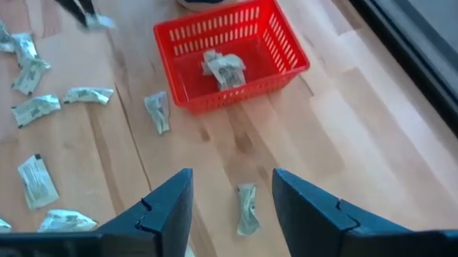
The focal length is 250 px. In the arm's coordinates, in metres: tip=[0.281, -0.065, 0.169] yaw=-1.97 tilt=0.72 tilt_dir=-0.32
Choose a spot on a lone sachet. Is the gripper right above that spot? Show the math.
Lone sachet: pixel (248, 209)
Where the gripper would land: (235, 213)
Error right in the image ≈ 0.015 m
Error up in the image ≈ 0.003 m
Image right, in the arm's axes = (cos(yaw), sin(yaw)) = (cos(-1.97), sin(-1.97)) = (-0.389, -0.921)
Image up, in the arm's axes = (-sin(yaw), cos(yaw)) = (0.921, -0.389)
Move = error right * image right + error up * image up = 0.015 * (-0.389, -0.921) + 0.003 * (0.921, -0.389) = (-0.003, -0.015) m
Target = tip + move = (0.281, -0.065) + (-0.003, -0.015) = (0.278, -0.080) m
Length of the move = sqrt((-0.003)^2 + (-0.015)^2) = 0.015 m
Lined up (within 0.02 m)? 0.015 < 0.02, so yes
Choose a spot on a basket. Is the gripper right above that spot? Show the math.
Basket: pixel (231, 47)
Where the gripper would land: (235, 213)
Error right in the image ≈ 0.003 m
Error up in the image ≈ 0.217 m
Image right, in the arm's axes = (cos(yaw), sin(yaw)) = (cos(-1.97), sin(-1.97)) = (-0.389, -0.921)
Image up, in the arm's axes = (-sin(yaw), cos(yaw)) = (0.921, -0.389)
Move = error right * image right + error up * image up = 0.003 * (-0.389, -0.921) + 0.217 * (0.921, -0.389) = (0.199, -0.087) m
Target = tip + move = (0.281, -0.065) + (0.199, -0.087) = (0.480, -0.152) m
Length of the move = sqrt(0.199^2 + (-0.087)^2) = 0.217 m
Lined up (within 0.02 m)? 0.217 >= 0.02, so no
